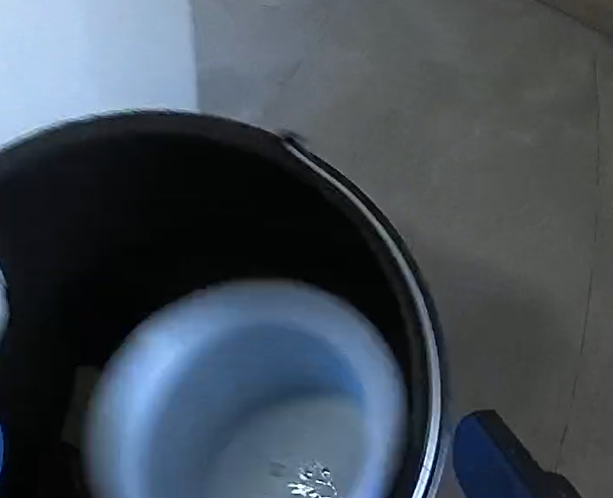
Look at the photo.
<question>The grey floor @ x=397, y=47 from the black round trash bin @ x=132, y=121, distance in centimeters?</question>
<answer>119.6 centimeters</answer>
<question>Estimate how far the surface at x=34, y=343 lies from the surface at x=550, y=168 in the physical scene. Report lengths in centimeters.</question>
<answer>116.5 centimeters</answer>
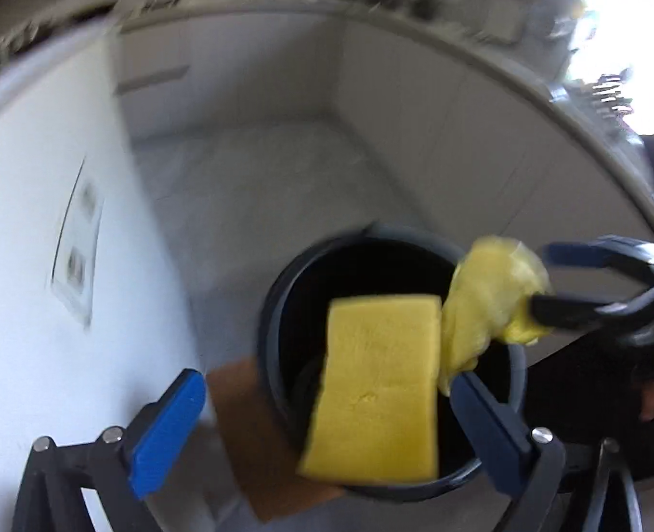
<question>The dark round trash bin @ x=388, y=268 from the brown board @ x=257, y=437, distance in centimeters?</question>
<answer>30.0 centimeters</answer>
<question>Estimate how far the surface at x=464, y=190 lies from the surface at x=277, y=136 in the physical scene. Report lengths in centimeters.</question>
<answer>110.6 centimeters</answer>
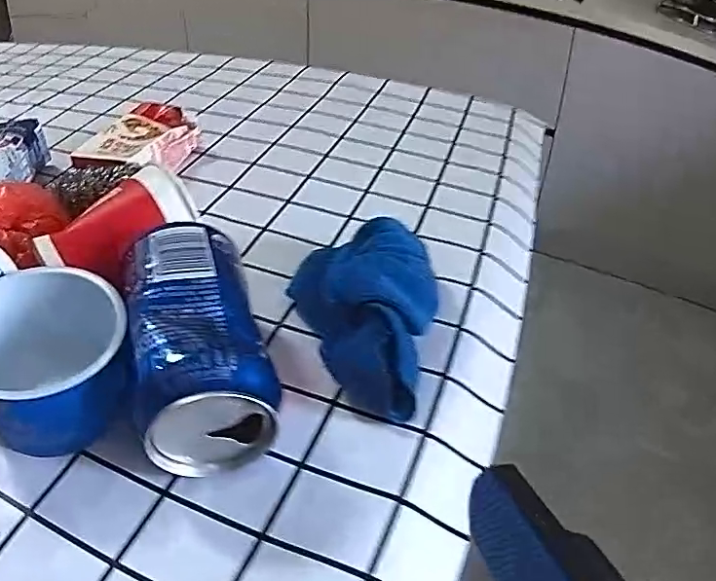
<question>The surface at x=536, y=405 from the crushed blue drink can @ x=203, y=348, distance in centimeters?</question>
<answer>134.1 centimeters</answer>
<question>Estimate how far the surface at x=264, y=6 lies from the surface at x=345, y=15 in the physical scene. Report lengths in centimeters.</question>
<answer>26.1 centimeters</answer>
